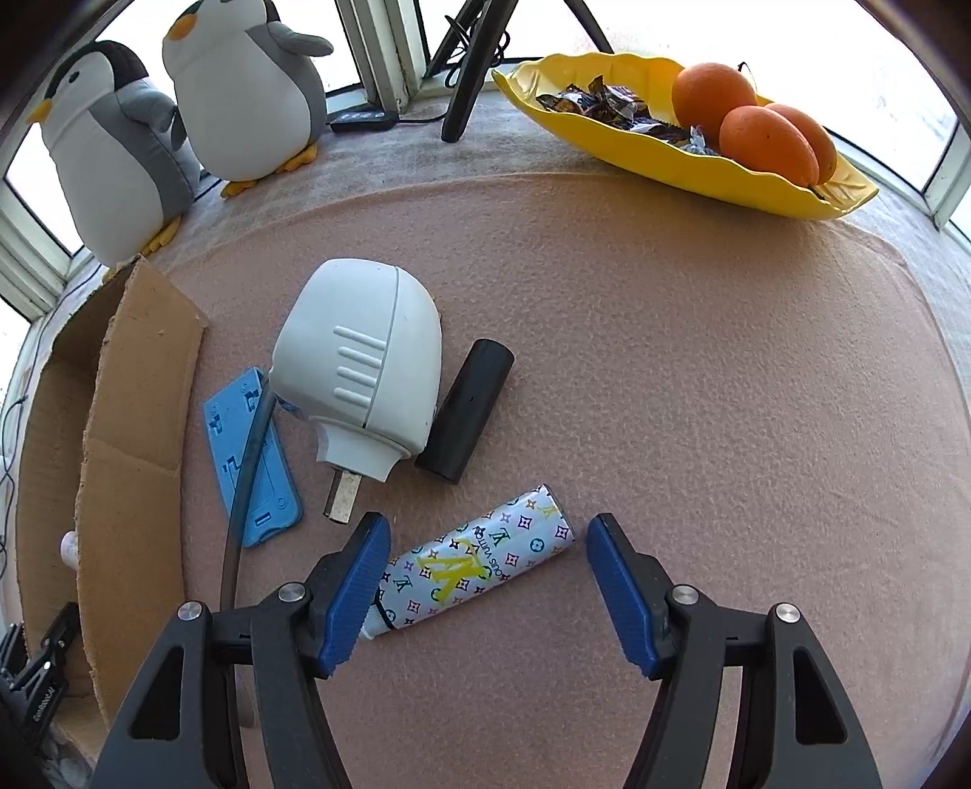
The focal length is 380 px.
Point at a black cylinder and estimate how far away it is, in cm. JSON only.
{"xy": [466, 406], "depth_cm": 12.6}
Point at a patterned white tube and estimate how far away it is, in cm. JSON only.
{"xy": [497, 546], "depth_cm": 11.4}
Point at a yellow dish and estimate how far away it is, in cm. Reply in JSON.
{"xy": [723, 179], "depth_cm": 12.7}
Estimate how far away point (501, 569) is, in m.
0.111
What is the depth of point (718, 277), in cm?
15.4
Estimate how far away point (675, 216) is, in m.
0.171
